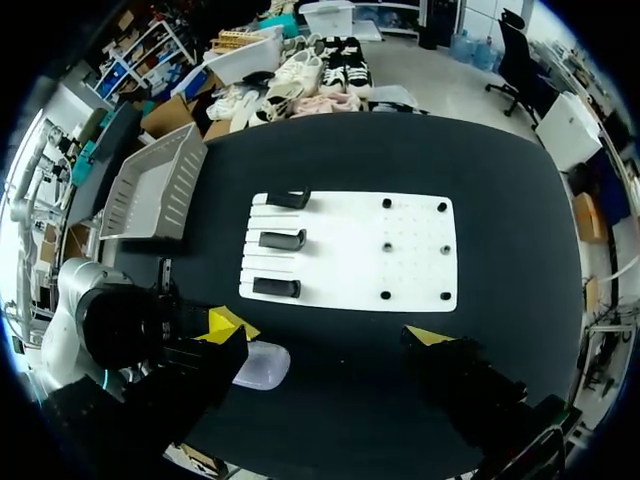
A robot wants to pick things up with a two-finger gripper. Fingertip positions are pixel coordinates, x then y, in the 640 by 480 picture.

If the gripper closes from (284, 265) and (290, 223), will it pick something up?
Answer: Yes

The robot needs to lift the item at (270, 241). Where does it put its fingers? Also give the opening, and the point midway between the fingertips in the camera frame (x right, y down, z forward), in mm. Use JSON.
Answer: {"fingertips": [[286, 259], [289, 229]], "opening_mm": 41, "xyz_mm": [-49, -10, 277]}

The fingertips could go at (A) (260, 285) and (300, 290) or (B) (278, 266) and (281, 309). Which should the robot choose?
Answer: B

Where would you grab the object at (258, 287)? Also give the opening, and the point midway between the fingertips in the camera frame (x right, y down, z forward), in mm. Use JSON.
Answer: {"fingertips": [[280, 304], [283, 271]], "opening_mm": 42, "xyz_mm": [-55, 48, 266]}

